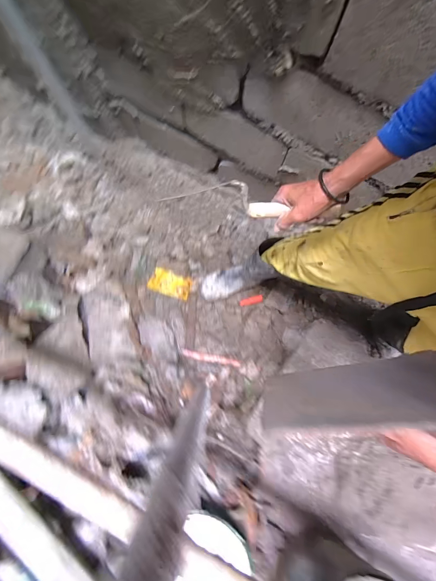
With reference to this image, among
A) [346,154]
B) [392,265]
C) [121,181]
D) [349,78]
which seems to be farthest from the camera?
[121,181]

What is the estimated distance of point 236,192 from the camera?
131.3cm

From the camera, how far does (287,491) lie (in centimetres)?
90.1

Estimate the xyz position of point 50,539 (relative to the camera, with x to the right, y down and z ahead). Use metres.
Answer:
(-0.427, 0.634, 0.728)

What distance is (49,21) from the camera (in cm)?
88.7

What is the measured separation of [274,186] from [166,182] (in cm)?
53.4

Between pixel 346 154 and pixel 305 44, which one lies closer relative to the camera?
pixel 305 44

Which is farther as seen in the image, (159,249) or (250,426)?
(159,249)

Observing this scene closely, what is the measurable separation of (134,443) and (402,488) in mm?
794

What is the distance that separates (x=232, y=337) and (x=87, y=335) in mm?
549

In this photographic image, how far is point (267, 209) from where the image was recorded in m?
0.54

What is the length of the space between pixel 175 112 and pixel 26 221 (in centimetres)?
77.7

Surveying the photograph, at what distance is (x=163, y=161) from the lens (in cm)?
134.7

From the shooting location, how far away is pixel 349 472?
0.85 metres

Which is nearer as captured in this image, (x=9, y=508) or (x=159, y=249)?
(x=9, y=508)

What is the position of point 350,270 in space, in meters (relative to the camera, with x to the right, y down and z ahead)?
(0.297, -0.044, 0.639)

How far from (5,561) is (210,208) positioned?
1301 millimetres

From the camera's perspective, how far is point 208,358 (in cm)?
107.2

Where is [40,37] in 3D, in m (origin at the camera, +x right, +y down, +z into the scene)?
(-0.571, -0.815, 0.920)

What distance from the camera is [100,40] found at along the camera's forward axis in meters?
0.92

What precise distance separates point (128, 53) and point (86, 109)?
1.287 feet

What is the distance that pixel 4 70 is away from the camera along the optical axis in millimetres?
1391

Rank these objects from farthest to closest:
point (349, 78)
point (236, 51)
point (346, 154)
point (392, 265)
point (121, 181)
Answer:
1. point (121, 181)
2. point (346, 154)
3. point (236, 51)
4. point (349, 78)
5. point (392, 265)
